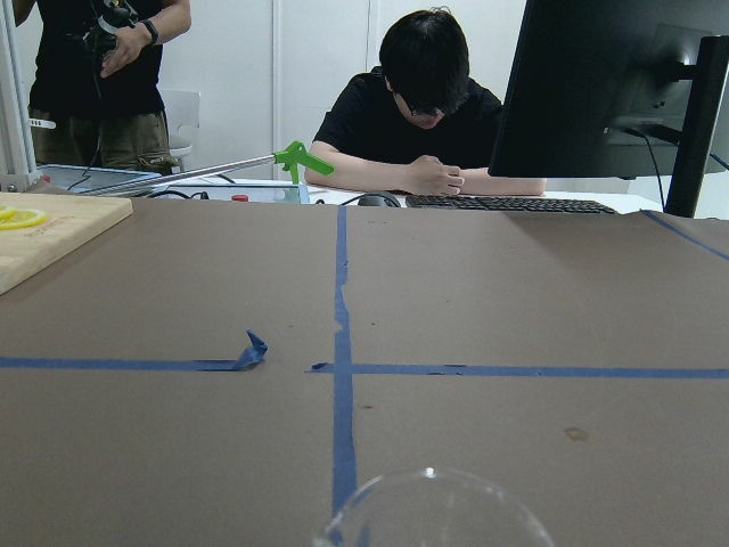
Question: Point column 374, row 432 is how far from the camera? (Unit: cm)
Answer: Roughly 24.9 centimetres

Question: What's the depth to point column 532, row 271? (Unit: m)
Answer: Roughly 0.473 metres

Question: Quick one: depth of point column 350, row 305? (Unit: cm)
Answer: Roughly 38.3 centimetres

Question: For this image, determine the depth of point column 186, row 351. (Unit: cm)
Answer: Roughly 31.1 centimetres

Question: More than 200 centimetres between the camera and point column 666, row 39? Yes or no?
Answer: No

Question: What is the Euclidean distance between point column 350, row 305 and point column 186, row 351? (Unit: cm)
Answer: Roughly 12.1 centimetres

